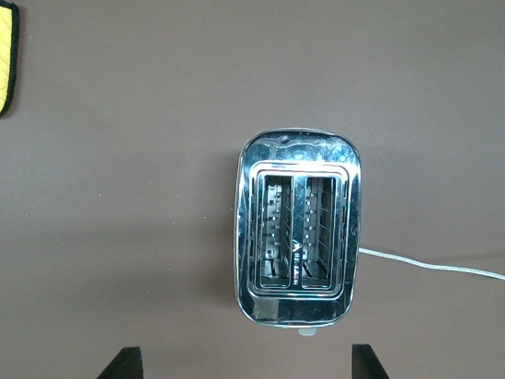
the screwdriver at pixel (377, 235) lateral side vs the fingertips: not in frame
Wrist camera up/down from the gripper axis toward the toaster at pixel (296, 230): up
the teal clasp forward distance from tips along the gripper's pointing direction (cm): no teal clasp in view
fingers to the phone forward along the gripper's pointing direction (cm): no phone in this image
